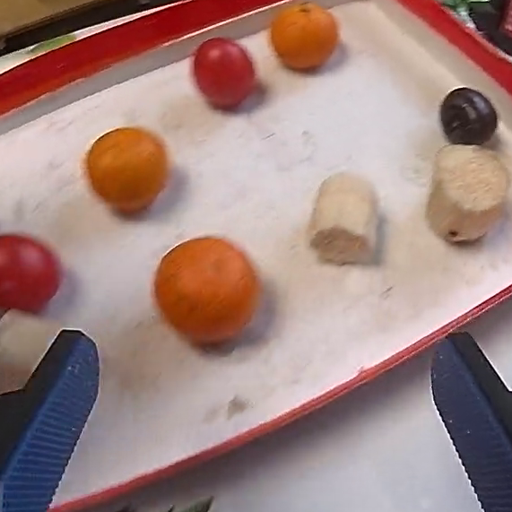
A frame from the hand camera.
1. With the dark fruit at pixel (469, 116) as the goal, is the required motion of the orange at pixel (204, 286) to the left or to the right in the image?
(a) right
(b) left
(a)
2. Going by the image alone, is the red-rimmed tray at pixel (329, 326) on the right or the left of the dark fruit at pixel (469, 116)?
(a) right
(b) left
(b)
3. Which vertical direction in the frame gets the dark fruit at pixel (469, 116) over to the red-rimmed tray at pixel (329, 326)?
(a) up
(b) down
(b)
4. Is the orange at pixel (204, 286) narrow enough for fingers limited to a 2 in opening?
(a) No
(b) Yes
(b)
